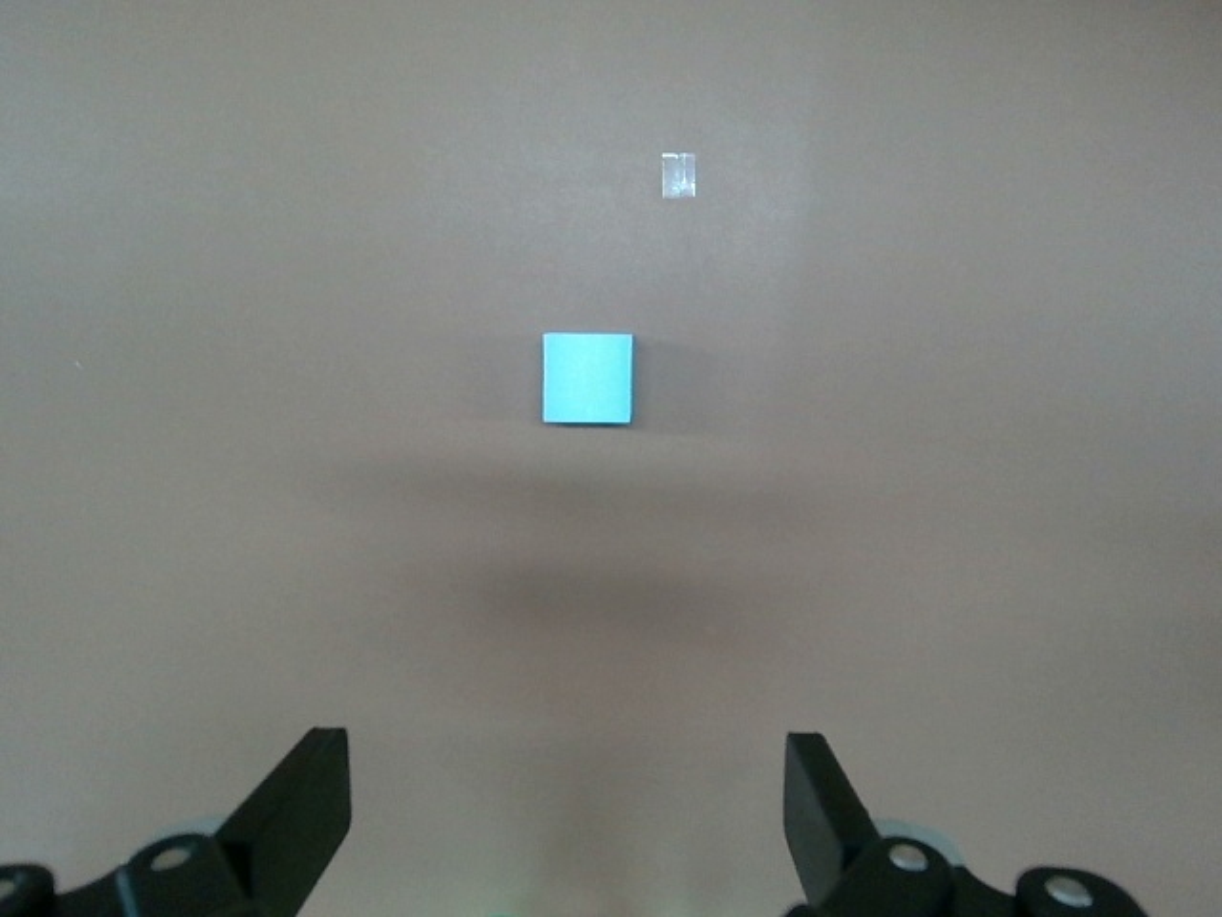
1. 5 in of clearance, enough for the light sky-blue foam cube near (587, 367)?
yes
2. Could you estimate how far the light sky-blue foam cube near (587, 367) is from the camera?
50.5 cm.
